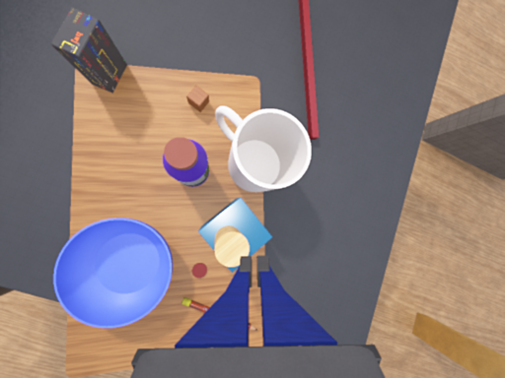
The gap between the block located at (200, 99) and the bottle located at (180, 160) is 6.4 centimetres.
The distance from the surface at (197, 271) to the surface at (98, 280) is 12.3 centimetres.
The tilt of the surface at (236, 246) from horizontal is 0 deg.
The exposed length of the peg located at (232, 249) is 5.6 centimetres.
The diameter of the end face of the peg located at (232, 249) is 3.2 centimetres.
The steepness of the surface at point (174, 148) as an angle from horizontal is 0 deg.
